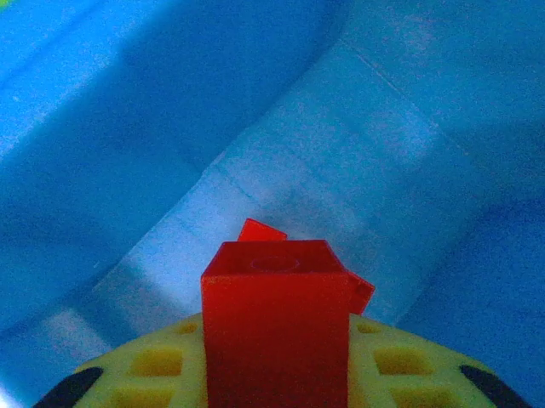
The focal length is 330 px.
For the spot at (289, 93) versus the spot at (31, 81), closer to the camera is the spot at (31, 81).
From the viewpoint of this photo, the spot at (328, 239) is 17.5 cm away.
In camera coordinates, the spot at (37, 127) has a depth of 6.4 cm.
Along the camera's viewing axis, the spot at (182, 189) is 16.4 cm out.
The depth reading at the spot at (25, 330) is 13.1 cm.
